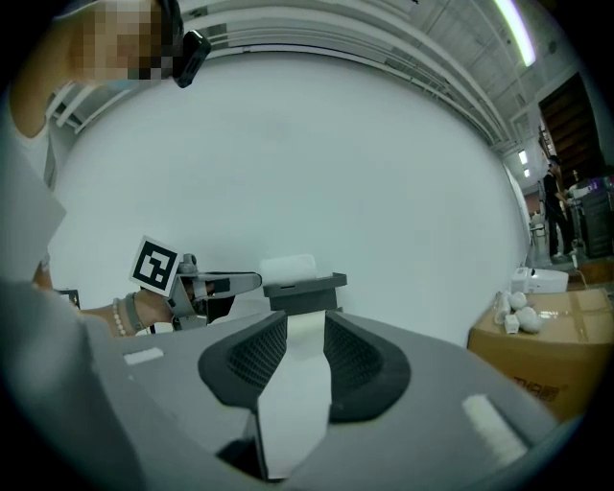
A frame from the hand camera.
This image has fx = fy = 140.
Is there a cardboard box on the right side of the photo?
Yes, there is.
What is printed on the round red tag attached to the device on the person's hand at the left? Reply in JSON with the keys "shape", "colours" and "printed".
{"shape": "square, not round", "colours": "black and white, not red", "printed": "a blocky black-and-white marker pattern"}
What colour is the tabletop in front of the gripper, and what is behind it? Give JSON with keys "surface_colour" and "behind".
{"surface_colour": "grey", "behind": "a plain white wall or panel"}
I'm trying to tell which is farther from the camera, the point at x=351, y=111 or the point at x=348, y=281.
point at x=351, y=111
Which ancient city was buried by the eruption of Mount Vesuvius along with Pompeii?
Herculaneum
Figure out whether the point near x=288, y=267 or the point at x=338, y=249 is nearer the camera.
point near x=288, y=267
